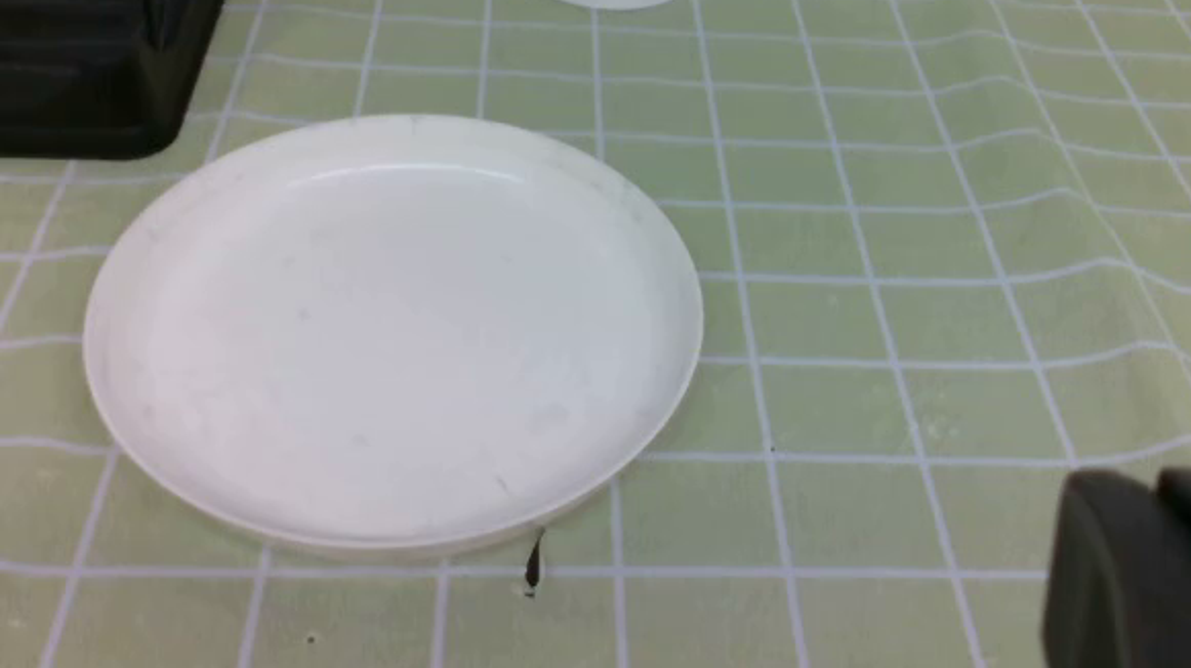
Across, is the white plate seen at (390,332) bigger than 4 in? yes
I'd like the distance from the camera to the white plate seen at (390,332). 0.420 m
